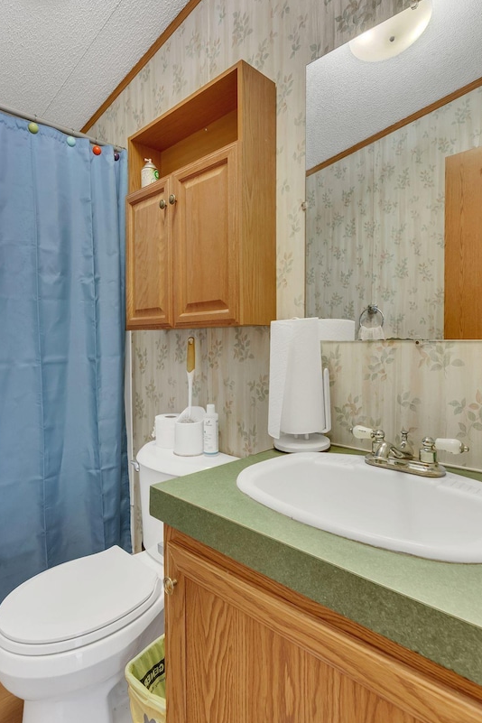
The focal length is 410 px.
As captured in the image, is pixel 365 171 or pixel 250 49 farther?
pixel 250 49

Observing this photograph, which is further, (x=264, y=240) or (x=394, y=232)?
(x=264, y=240)

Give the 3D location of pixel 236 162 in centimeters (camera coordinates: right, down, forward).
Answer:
(-1, -58, 122)

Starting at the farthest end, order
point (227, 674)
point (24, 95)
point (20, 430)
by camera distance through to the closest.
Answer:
point (24, 95)
point (20, 430)
point (227, 674)

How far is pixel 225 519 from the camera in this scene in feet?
2.25

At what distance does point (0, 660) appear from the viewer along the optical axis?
0.98 m

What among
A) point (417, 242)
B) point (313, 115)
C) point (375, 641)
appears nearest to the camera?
point (375, 641)

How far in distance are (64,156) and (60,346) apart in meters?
0.76

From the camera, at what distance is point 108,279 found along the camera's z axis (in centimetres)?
177

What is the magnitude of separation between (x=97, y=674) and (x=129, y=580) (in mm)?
245

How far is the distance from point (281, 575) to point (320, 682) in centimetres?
15

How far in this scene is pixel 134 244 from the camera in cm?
161

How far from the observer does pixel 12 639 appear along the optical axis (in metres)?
0.99

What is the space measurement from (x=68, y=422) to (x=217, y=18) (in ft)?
5.32

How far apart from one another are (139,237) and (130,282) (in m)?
0.18

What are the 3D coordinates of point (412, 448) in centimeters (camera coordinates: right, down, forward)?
(40, 21, 97)

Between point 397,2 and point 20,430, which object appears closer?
point 397,2

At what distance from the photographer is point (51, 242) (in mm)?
1607

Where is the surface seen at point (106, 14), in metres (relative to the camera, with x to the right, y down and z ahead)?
(-0.51, -1.32, 1.57)

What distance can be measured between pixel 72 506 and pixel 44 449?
0.28 metres

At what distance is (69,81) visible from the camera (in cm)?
189

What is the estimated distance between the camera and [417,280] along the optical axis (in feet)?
3.39

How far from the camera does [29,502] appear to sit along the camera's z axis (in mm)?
1536
